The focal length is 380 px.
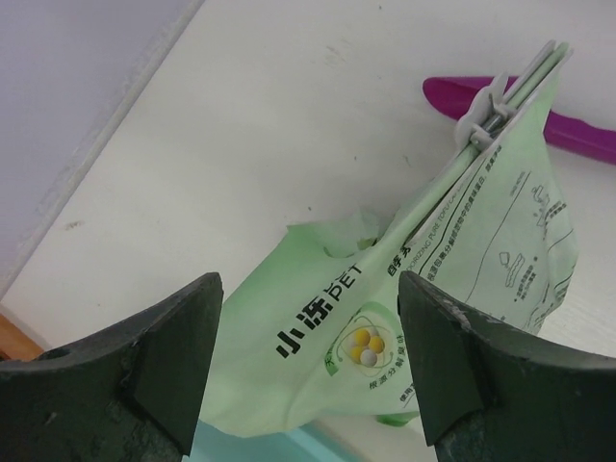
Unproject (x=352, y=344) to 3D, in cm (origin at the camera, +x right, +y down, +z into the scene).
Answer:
(2.1, 6.2, 20.3)

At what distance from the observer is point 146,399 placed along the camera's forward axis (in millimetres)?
82

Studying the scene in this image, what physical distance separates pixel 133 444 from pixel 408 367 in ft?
0.54

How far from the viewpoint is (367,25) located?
46.5cm

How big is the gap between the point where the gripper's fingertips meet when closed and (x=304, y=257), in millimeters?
81

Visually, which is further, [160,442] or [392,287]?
[392,287]

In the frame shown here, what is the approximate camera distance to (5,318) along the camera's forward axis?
1.666ft

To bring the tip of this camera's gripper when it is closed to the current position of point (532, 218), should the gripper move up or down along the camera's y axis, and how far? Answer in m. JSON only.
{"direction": "up", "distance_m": 0.027}

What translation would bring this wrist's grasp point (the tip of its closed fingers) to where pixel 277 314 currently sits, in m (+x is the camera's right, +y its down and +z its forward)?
(-0.016, 0.023, 0.038)

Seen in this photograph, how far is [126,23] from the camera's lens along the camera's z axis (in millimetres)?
484

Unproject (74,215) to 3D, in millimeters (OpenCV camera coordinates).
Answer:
(-335, -21, 522)

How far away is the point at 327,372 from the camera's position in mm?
197

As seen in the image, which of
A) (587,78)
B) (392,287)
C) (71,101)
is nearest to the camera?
(392,287)

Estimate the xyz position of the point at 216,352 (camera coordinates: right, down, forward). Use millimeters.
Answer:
(-48, 60, 182)

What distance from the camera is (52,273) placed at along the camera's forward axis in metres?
0.51

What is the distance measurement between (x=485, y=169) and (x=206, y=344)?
0.663 ft

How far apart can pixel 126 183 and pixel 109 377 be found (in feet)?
1.65

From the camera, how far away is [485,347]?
7.5cm

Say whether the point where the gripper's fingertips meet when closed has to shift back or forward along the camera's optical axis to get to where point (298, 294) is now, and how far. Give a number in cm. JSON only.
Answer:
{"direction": "forward", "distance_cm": 4.7}

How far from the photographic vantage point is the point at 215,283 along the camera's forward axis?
0.14 metres

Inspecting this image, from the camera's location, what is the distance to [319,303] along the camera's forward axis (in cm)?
17.8

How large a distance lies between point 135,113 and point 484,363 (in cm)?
57.7

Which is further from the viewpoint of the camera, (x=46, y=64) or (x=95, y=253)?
(x=95, y=253)

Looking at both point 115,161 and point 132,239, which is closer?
point 132,239

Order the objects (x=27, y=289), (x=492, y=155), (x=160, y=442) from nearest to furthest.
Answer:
(x=160, y=442), (x=492, y=155), (x=27, y=289)

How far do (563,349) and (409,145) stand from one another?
0.36m

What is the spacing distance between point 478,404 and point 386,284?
13.5 cm
